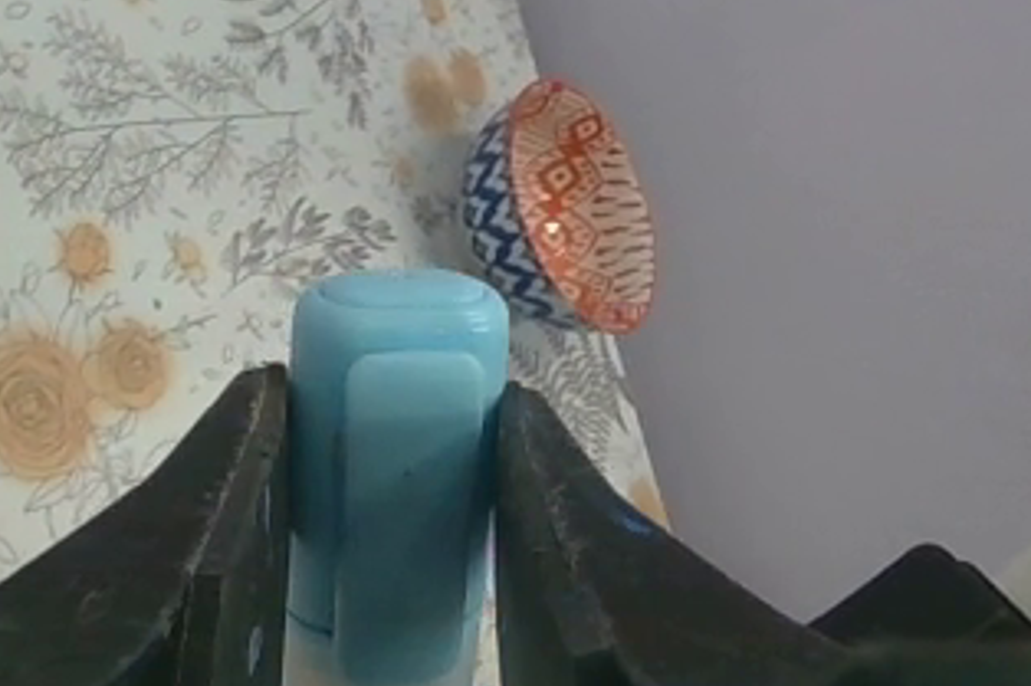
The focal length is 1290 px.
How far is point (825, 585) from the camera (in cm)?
66.4
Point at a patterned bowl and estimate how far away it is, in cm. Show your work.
Position in the image: (556, 208)
Edge pixels: (513, 107), (602, 330)
Size in pixels = √((602 − 513)² + (330 − 107)²) = 240 px
Actual size ≈ 10.8 cm
Distance from the camera = focal length × actual size / size in pixels = 1290 × 10.8 / 240 = 58.1 cm
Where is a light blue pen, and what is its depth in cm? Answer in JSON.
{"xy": [398, 349], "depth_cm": 13.2}
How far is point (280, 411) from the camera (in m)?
0.133
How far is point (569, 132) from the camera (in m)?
0.609
